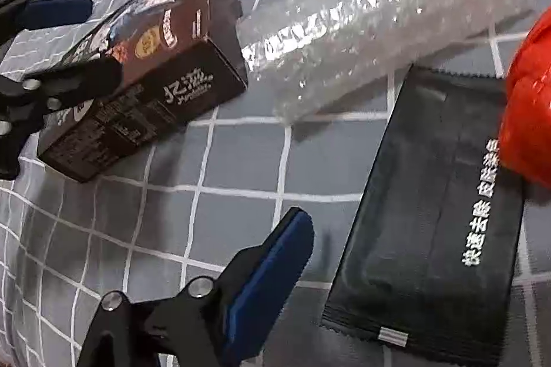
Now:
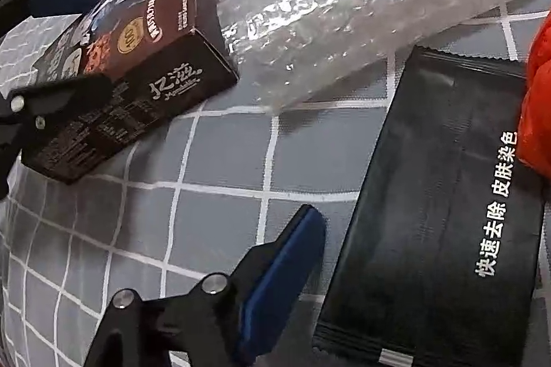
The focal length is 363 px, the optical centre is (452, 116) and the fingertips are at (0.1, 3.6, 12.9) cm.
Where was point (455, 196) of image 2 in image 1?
[446, 197]
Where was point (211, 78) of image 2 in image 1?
[221, 85]
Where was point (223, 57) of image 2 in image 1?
[232, 65]
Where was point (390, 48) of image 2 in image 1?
[390, 67]
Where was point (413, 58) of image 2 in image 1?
[411, 76]
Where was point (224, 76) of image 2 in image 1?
[233, 83]
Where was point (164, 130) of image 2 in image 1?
[180, 136]
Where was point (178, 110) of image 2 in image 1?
[191, 116]
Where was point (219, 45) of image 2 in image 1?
[231, 55]
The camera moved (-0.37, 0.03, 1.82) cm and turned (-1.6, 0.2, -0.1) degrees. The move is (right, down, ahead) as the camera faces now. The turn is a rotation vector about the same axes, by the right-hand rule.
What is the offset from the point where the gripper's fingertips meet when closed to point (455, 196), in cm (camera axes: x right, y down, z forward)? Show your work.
In image 1: (446, 197)
Lens distortion: small
Corrected for the turn = (446, 197) rotated by (1.6, -0.2, 0.1) degrees = (445, 186)
Disparity in x = 445 - 455 = -10 px
Pixels from centre = 445 - 452 = -7 px
Depth = (focal length · move right - pixels from centre · move ahead) / disparity = (363 · (-0.37) - (-7) · 1.82) / (-10) = (-134.31 - (-12.74)) / (-10) = -121.57 / (-10) = 12.2 cm
Right of the camera = (x - centre x) · depth / focal length = (455 - 452) · 12.2 / 363 = 0.1 cm
Down from the camera = (y - centre y) · depth / focal length = (196 - 116) · 12.2 / 363 = 2.7 cm
From the fingertips = (right, down, depth) - fingertips = (0.1, 2.7, 12.2) - (0.1, 3.6, 12.9) = (0.0, -0.9, -0.7) cm
Is that point where the fingertips would close? maybe
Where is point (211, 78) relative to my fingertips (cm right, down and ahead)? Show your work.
In image 1: (221, 85)
Lens distortion: too large to triangulate
Depth by eye ≈ 13.9 cm
Right of the camera ≈ -11.1 cm
Down from the camera ≈ -1.7 cm
From the fingertips = (right, down, depth) - fingertips = (-11.1, -1.7, 13.9) - (0.1, 3.6, 12.9) = (-11.2, -5.3, 1.0) cm
Is that point where the fingertips would close? no
